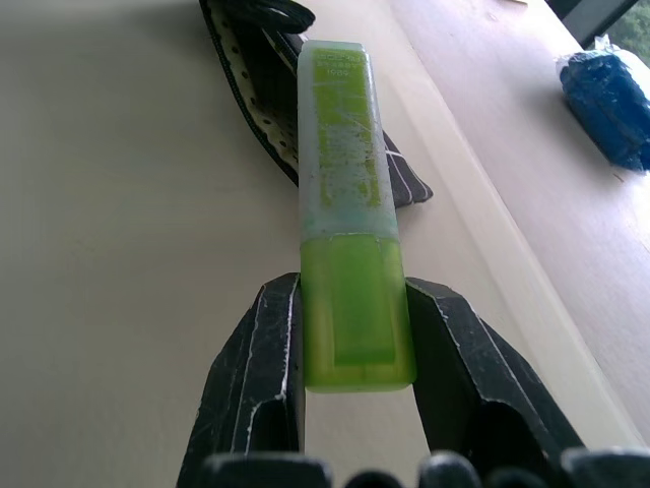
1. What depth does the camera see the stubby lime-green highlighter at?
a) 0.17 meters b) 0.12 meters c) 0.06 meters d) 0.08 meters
d
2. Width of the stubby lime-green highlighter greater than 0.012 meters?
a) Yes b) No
a
